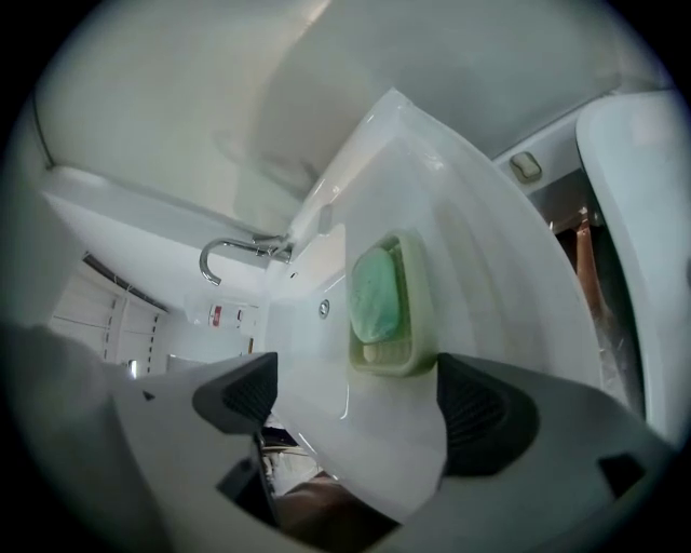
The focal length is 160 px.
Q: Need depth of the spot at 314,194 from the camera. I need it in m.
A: 0.370 m
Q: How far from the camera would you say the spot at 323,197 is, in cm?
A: 36.7 cm
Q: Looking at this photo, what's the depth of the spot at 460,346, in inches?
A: 3.8 in
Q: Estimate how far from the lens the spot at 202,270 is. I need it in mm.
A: 349 mm
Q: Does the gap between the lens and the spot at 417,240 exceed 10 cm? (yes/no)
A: yes
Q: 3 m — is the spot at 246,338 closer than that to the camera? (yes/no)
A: yes
